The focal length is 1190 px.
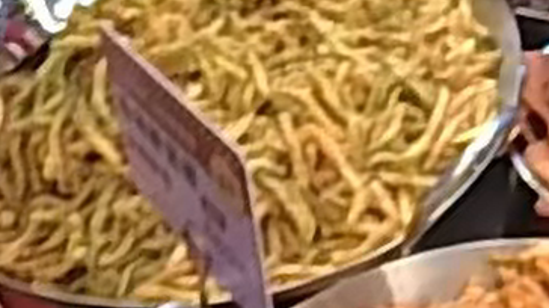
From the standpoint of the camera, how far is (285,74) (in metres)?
0.676

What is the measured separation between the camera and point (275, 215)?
2.103 ft

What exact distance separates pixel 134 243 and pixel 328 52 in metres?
0.155

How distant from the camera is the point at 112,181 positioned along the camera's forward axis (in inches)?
25.93

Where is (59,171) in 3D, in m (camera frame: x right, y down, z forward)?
(-0.122, 0.010, 0.677)

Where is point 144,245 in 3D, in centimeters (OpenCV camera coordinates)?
(-7.0, 4.9, 64.4)

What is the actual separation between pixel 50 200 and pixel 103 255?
0.057 meters

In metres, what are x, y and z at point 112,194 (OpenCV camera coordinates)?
(-0.089, 0.022, 0.656)

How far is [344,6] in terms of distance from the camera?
70.8 centimetres

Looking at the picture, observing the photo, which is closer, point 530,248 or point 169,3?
point 530,248

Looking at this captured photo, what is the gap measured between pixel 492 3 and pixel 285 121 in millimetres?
168

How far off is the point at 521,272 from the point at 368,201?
0.295ft

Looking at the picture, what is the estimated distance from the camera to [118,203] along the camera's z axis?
0.652m

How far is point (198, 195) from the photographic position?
0.513 meters

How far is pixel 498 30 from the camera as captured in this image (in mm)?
733

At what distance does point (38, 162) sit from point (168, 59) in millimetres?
106

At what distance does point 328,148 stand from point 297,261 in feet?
0.209

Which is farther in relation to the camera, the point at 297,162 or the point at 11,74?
the point at 11,74

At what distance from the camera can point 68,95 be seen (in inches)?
27.05

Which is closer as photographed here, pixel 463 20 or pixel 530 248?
pixel 530 248

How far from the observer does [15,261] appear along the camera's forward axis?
681 mm
